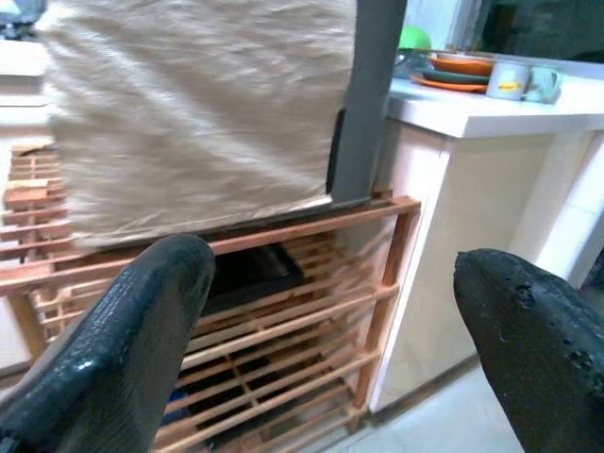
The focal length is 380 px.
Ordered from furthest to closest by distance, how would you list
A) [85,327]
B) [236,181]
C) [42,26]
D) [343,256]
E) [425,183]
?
[343,256], [425,183], [236,181], [42,26], [85,327]

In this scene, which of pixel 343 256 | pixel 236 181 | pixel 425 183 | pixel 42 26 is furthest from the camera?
pixel 343 256

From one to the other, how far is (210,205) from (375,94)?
281 millimetres

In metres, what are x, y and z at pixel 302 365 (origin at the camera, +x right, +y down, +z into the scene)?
(-0.001, 0.315, 0.833)

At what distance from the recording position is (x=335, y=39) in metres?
0.457

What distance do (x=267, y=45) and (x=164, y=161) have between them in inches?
6.57

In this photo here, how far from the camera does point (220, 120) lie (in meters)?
0.424

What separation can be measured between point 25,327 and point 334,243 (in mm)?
557

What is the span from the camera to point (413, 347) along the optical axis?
883 mm

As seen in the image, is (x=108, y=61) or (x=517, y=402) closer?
(x=517, y=402)

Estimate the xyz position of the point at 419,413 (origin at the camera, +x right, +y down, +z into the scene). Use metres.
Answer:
(0.298, 0.492, 0.975)

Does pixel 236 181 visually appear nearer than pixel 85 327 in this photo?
No

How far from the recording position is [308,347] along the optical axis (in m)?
0.851

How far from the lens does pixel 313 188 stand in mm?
547

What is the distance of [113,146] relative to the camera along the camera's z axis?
0.377 m

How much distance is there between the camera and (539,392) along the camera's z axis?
0.069 metres

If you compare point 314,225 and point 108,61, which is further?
point 314,225

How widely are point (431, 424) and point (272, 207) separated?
776 mm

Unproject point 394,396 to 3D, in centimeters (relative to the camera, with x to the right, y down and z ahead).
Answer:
(22.7, 43.3, 94.0)

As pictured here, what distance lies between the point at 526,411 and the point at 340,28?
1.531 feet

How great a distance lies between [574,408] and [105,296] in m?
0.080

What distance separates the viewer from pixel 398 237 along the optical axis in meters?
0.702

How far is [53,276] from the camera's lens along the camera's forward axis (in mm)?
402
